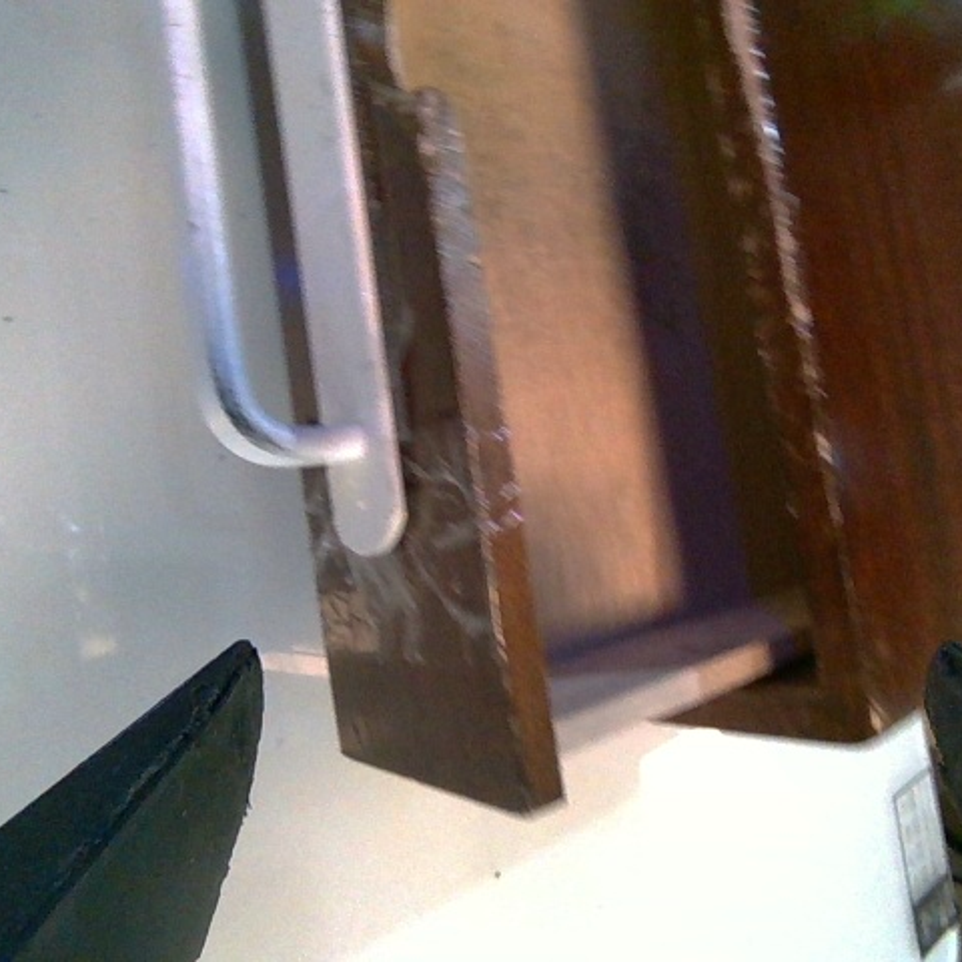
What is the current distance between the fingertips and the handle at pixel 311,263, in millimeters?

118 mm from the fingertips.

